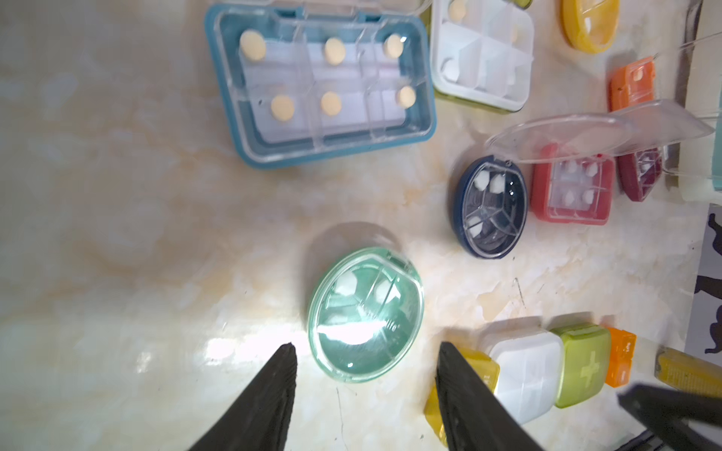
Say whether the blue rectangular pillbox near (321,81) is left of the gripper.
yes
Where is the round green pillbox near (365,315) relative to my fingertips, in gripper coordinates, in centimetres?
right: 0.2 centimetres, down: 2.7 centimetres, forward: 4.8 centimetres
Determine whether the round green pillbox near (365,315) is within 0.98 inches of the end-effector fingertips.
no
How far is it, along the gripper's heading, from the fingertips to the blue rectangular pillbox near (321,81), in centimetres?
about 8.4 centimetres
